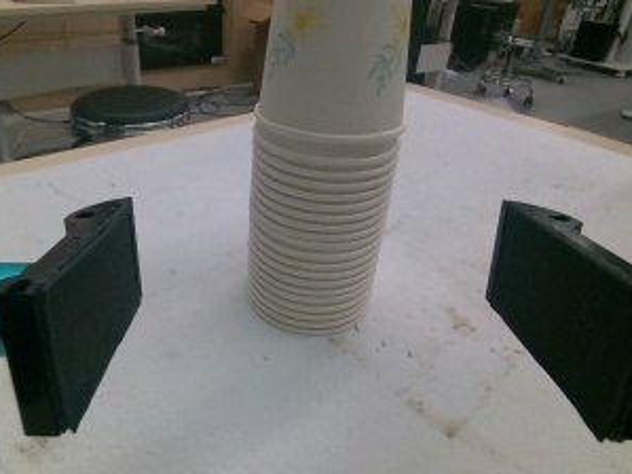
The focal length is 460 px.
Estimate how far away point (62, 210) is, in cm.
33.7
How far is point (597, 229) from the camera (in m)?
0.36
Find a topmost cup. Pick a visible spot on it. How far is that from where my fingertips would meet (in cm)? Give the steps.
Where the fingertips would meet: pixel (315, 245), depth ≈ 11.2 cm
Topmost cup: pixel (339, 26), depth ≈ 17.4 cm
Forward = object depth − fingertip depth = 17.4 − 11.2 = 6.2 cm
Right of the fingertips ≈ 1.5 cm
Down from the fingertips ≈ -7.9 cm
Total distance = √(forward² + right² + down²) = √(6.2² + 1.5² + (-7.9)²) = 10.2 cm
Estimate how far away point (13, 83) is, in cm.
160.5
